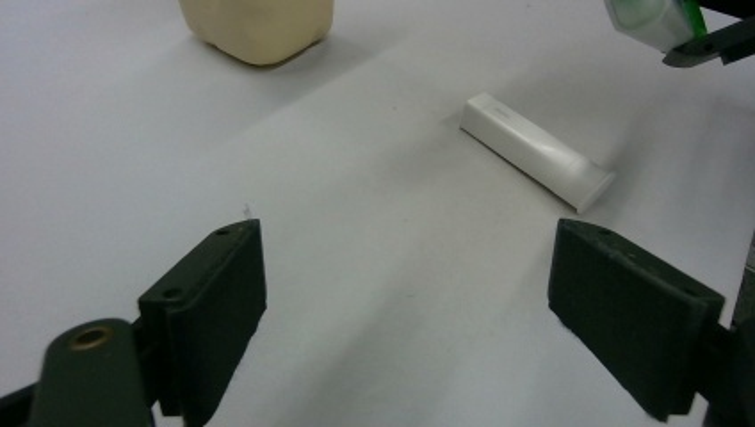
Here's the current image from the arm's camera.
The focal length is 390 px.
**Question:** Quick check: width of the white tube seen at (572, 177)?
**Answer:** Approximately 2.4 cm.

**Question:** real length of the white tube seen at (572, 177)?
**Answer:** Approximately 8.6 cm.

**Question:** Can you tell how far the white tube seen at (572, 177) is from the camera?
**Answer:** Approximately 19.9 cm.

